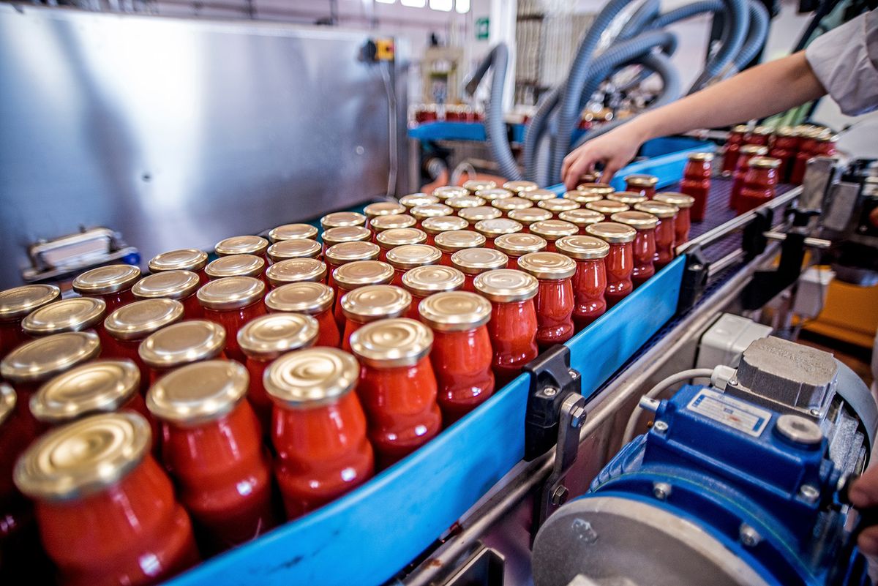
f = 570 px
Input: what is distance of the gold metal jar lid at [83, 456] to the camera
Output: 257 mm
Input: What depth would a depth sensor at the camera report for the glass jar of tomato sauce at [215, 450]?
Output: 291 mm
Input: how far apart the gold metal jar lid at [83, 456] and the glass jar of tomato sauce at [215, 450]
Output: 58 mm
